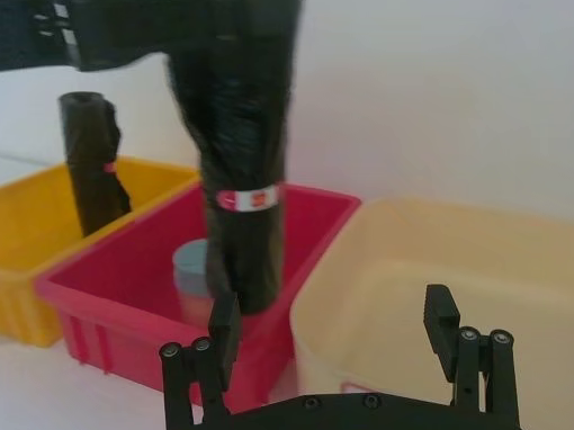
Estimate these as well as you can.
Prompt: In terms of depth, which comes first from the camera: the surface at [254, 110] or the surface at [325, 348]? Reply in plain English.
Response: Closer: the surface at [254, 110]

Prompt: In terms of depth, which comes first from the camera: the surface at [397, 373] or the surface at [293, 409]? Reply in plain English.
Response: Closer: the surface at [293, 409]

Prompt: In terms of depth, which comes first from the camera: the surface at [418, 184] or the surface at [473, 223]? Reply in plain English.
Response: Closer: the surface at [473, 223]

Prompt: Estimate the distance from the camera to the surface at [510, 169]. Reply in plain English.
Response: 0.438 m or so.

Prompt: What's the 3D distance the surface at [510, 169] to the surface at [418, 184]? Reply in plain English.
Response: Straight line: 0.096 m.

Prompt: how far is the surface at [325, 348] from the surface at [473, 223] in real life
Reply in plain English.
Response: Around 0.190 m.

